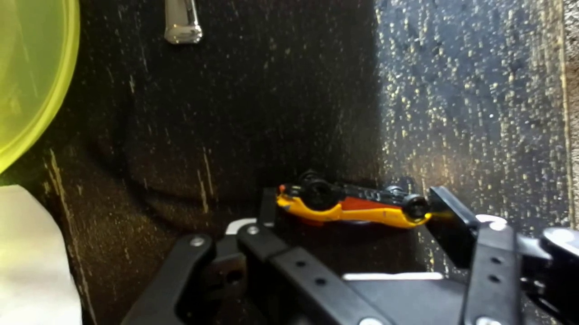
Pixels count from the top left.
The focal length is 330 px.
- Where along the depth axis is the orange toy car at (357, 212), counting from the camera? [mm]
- Maybe 150 mm.
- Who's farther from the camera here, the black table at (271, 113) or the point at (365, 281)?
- The black table at (271, 113) is further away.
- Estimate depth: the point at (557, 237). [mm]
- Approximately 111 mm.
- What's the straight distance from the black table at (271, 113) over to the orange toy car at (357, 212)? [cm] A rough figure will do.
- It comes to 7 cm.
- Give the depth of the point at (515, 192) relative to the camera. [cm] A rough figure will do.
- Approximately 18 cm.
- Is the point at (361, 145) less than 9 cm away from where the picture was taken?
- no
